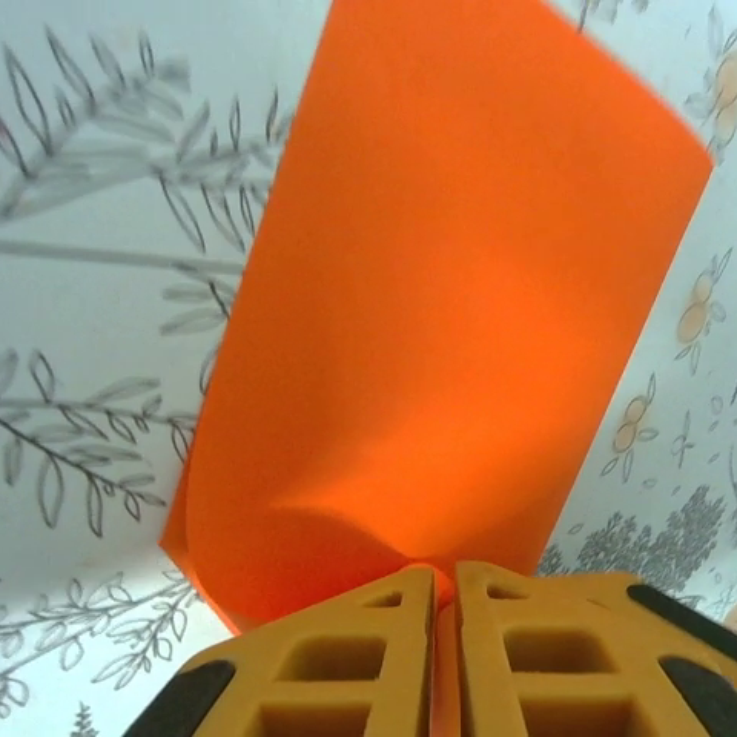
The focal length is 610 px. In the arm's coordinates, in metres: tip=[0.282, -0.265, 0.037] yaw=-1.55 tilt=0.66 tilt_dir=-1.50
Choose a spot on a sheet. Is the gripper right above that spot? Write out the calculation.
Sheet: pixel (455, 277)
Going straight down, the gripper lands at: (353, 509)
Error right in the picture ~ 0.024 m
Error up in the picture ~ 0.041 m
Picture right, in the arm's axes = (cos(yaw), sin(yaw)) = (cos(-1.55), sin(-1.55)) = (0.021, -1.000)
Picture up, in the arm's axes = (-sin(yaw), cos(yaw)) = (1.000, 0.021)
Move = error right * picture right + error up * picture up = 0.024 * (0.021, -1.000) + 0.041 * (1.000, 0.021) = (0.042, -0.023) m
Goal = tip + move = (0.282, -0.265) + (0.042, -0.023) = (0.324, -0.288) m
Distance to move = sqrt(0.042**2 + (-0.023)**2) = 0.048 m
Lined up (within 0.02 m)? 0.048 >= 0.02, so no
